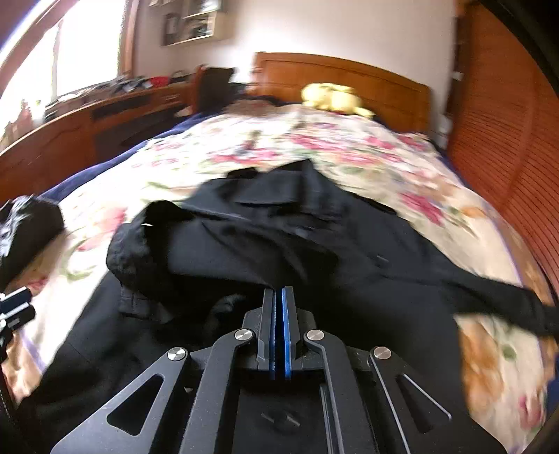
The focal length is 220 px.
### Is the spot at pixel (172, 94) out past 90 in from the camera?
no

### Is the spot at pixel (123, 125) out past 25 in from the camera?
yes

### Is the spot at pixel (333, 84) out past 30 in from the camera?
yes

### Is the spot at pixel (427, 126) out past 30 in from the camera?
yes

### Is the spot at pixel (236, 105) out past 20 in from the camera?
yes

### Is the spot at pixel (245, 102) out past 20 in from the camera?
yes

